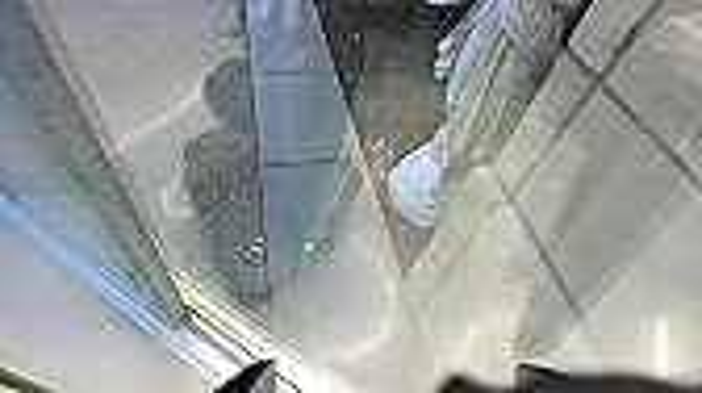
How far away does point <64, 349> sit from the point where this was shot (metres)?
1.121
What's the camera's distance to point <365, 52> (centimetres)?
26.2
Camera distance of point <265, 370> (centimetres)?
12.0
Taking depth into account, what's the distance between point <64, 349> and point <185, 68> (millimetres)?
1213
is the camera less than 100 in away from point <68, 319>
Yes.
